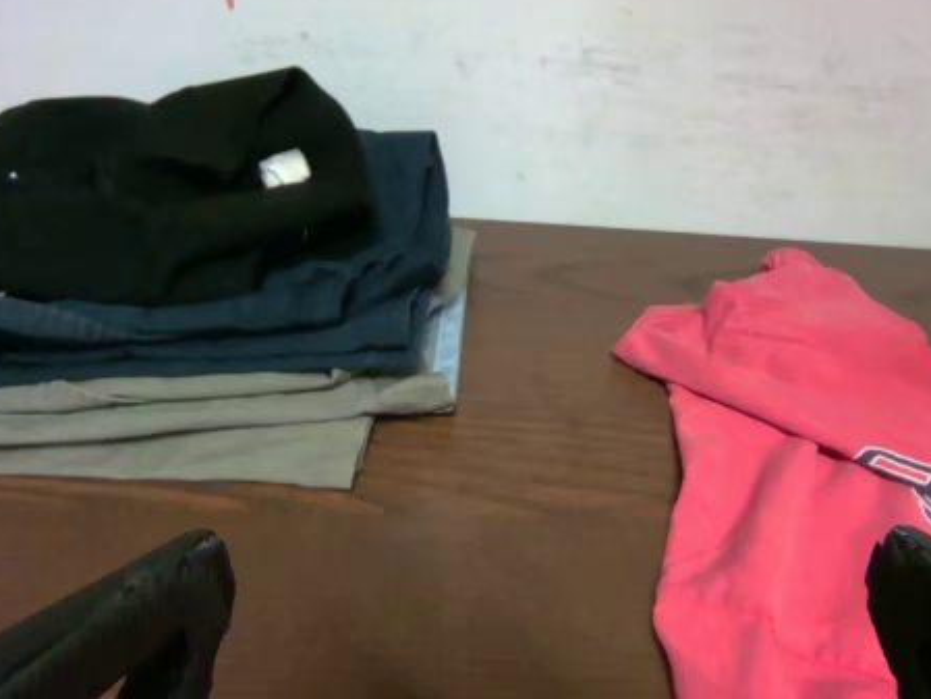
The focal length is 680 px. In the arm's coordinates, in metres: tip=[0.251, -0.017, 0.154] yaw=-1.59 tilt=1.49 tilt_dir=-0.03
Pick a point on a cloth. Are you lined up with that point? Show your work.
Cloth: at (104, 204)
Spot straight below the gripper: below the picture
Gap right in the picture ~ -0.238 m
Gap up in the picture ~ 0.280 m
Picture right, in the arm's axes = (cos(yaw), sin(yaw)) = (cos(-1.59), sin(-1.59)) = (-0.019, -1.000)
Picture up, in the arm's axes = (-sin(yaw), cos(yaw)) = (1.000, -0.019)
Move = gap right * picture right + gap up * picture up = -0.238 * (-0.019, -1.000) + 0.280 * (1.000, -0.019) = (0.285, 0.233) m
Goal = tip + move = (0.251, -0.017) + (0.285, 0.233) = (0.536, 0.216) m
Length of the move = sqrt(0.285**2 + 0.233**2) = 0.368 m
Lined up (within 0.02 m)? 0.368 >= 0.02, so no
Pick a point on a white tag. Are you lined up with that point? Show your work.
White tag: at (285, 171)
Spot straight below the gripper: below the picture
Gap right in the picture ~ -0.162 m
Gap up in the picture ~ 0.344 m
Picture right, in the arm's axes = (cos(yaw), sin(yaw)) = (cos(-1.59), sin(-1.59)) = (-0.019, -1.000)
Picture up, in the arm's axes = (-sin(yaw), cos(yaw)) = (1.000, -0.019)
Move = gap right * picture right + gap up * picture up = -0.162 * (-0.019, -1.000) + 0.344 * (1.000, -0.019) = (0.347, 0.155) m
Goal = tip + move = (0.251, -0.017) + (0.347, 0.155) = (0.598, 0.138) m
Length of the move = sqrt(0.347**2 + 0.155**2) = 0.380 m
Lined up (within 0.02 m)? 0.380 >= 0.02, so no
